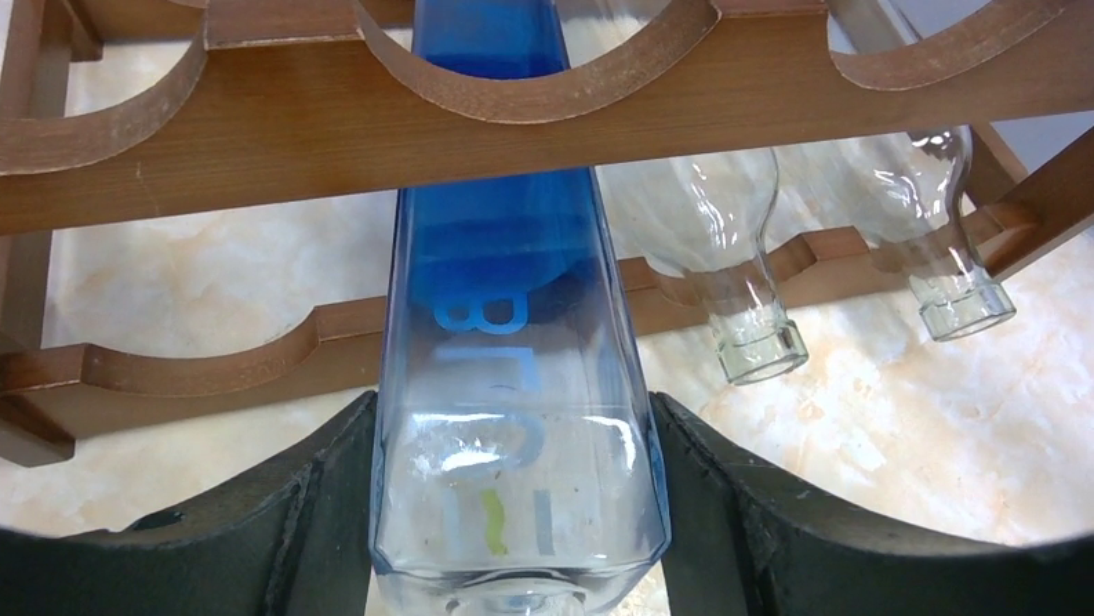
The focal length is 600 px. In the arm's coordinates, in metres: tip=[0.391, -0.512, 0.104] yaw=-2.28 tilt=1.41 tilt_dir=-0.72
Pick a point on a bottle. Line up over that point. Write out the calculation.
Bottle: at (519, 493)
Going straight down, the gripper lands at: (518, 408)
Offset right in the picture ≈ -0.002 m
Offset up in the picture ≈ -0.028 m
Picture right, in the arm's axes = (cos(yaw), sin(yaw)) = (cos(-2.28), sin(-2.28)) = (-0.651, -0.759)
Picture up, in the arm's axes = (-sin(yaw), cos(yaw)) = (0.759, -0.651)
Move = offset right × picture right + offset up × picture up = -0.002 × (-0.651, -0.759) + (-0.028) × (0.759, -0.651) = (-0.020, 0.020) m
New position = tip + move = (0.391, -0.512) + (-0.020, 0.020) = (0.371, -0.492) m
Length of the move = √((-0.020)² + 0.020²) = 0.028 m
Lined up before the move (within 0.02 m)? 0.028 ≥ 0.02, so no
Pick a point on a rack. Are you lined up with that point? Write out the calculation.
Rack: at (381, 123)
Going straight down, the gripper lands at: (518, 408)
Offset right in the picture ≈ -0.033 m
Offset up in the picture ≈ 0.036 m
Picture right, in the arm's axes = (cos(yaw), sin(yaw)) = (cos(-2.28), sin(-2.28)) = (-0.651, -0.759)
Picture up, in the arm's axes = (-sin(yaw), cos(yaw)) = (0.759, -0.651)
Move = offset right × picture right + offset up × picture up = -0.033 × (-0.651, -0.759) + 0.036 × (0.759, -0.651) = (0.049, 0.002) m
New position = tip + move = (0.391, -0.512) + (0.049, 0.002) = (0.440, -0.510) m
Length of the move = √(0.049² + 0.002²) = 0.049 m
Lined up (within 0.02 m)? 0.049 ≥ 0.02, so no
